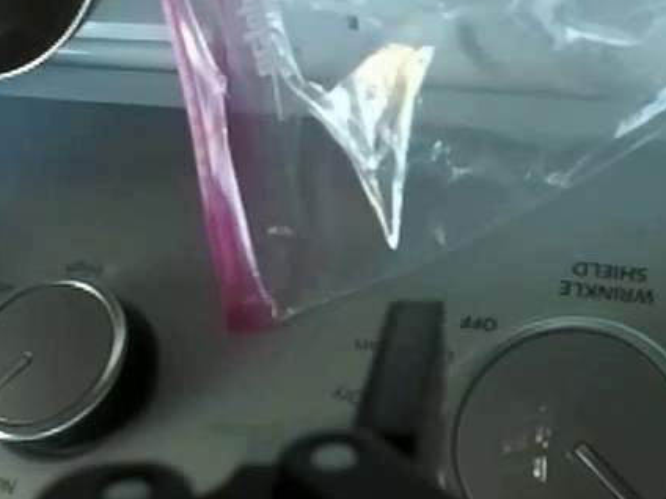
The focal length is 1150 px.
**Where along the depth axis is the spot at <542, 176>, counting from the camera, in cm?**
31.0

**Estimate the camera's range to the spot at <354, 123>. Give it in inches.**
13.0

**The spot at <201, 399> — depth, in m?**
0.337

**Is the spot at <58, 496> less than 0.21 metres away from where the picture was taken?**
yes

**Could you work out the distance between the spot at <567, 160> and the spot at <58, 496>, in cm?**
21.9

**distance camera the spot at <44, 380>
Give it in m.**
0.335

